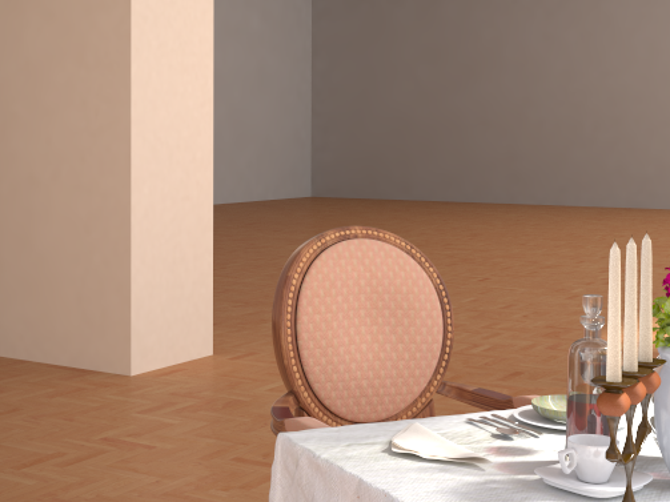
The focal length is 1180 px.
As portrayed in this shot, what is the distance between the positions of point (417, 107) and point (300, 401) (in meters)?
18.7

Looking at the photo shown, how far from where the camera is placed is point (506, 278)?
9451mm

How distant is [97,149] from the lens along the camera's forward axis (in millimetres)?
5462

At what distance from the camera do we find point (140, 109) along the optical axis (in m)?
5.41

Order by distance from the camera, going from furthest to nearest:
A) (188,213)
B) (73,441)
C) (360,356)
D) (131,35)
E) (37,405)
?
(188,213), (131,35), (37,405), (73,441), (360,356)

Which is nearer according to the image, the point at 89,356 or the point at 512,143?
the point at 89,356

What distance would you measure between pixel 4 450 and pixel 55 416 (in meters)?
0.53

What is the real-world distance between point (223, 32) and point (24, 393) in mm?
14709

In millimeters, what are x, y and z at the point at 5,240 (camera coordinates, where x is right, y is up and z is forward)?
(-1642, 50, 5799)

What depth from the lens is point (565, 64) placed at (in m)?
19.4

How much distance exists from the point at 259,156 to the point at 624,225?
7.16 metres

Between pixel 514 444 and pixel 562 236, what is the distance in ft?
39.5

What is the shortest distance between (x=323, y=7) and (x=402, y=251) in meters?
19.6

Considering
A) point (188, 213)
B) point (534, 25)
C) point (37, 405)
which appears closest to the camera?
point (37, 405)

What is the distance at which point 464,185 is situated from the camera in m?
20.4

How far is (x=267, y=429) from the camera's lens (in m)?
4.54

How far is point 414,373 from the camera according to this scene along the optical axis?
93.7 inches

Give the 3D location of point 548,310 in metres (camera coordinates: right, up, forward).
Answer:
(1.35, -0.37, 7.75)

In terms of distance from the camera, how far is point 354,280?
2333mm

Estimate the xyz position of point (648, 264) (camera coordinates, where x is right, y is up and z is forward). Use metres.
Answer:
(0.36, -0.01, 1.40)

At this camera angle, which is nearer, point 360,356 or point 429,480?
point 429,480

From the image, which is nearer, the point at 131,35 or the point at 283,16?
the point at 131,35

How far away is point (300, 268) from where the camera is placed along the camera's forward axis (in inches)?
90.5
